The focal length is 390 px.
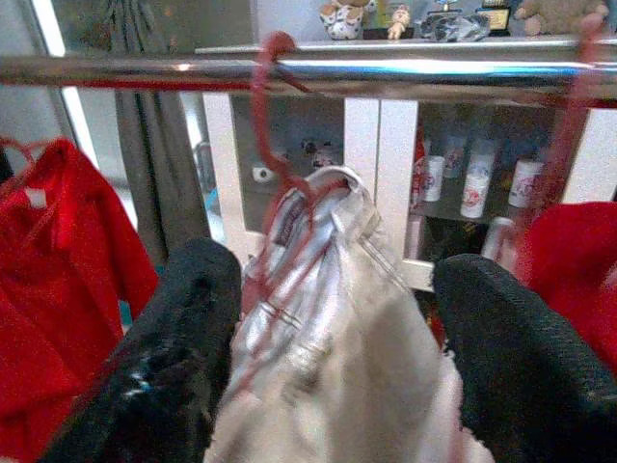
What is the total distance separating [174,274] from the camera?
7.9cm

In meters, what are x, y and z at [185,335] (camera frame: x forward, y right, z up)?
(0.067, -0.021, -0.018)

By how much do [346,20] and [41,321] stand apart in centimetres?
81.2

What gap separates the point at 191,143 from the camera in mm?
1230

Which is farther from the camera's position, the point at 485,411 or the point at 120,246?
the point at 120,246

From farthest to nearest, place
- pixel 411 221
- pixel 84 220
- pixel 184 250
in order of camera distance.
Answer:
pixel 411 221 > pixel 84 220 > pixel 184 250

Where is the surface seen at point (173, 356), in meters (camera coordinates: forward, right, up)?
(0.064, -0.022, -0.021)

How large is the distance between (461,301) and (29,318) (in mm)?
394

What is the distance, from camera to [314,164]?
3.005 feet

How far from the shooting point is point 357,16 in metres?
0.852

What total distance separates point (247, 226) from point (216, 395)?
0.853 m

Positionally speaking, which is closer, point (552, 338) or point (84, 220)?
point (552, 338)

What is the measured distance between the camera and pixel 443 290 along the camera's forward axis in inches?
3.92

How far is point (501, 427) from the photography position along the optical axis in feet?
0.236

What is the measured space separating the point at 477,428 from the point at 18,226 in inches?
18.01

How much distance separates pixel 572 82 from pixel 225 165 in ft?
2.540

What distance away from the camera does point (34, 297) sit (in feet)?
1.214

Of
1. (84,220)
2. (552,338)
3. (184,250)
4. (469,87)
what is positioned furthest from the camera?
(84,220)

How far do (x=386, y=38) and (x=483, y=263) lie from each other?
34.40 inches

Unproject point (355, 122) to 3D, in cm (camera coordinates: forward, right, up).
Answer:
(71.8, 8.4, 19.2)

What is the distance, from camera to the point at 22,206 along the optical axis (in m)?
0.407

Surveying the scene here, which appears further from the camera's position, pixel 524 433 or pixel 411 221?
pixel 411 221

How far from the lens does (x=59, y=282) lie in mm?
401
